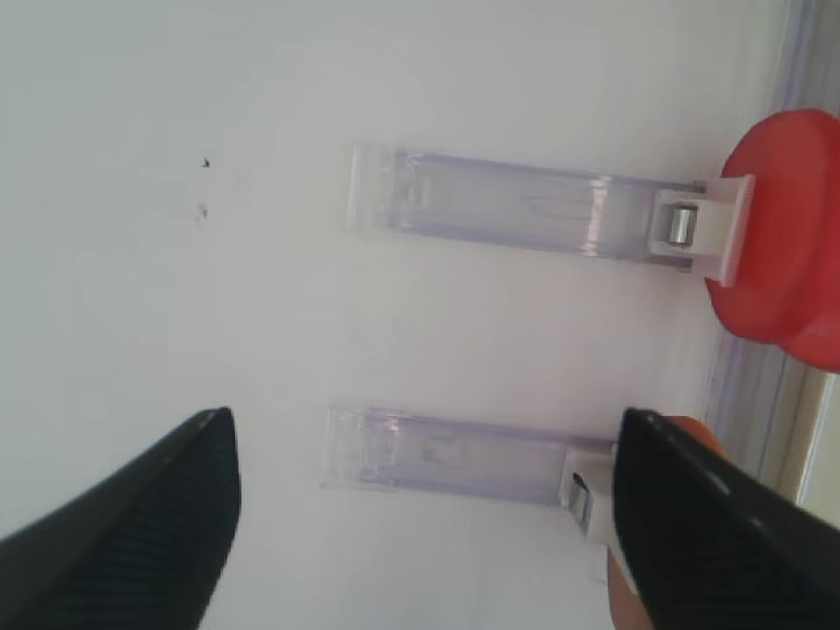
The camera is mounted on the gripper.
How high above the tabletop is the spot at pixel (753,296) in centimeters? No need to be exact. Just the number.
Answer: 6
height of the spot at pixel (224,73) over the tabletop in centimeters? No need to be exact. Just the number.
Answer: 0
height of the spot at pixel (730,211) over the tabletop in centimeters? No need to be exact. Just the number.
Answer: 5
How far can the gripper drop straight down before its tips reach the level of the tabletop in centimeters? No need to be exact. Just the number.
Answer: 16
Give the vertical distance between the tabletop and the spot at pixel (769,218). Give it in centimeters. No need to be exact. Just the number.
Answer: 6
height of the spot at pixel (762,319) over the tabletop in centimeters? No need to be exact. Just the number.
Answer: 6
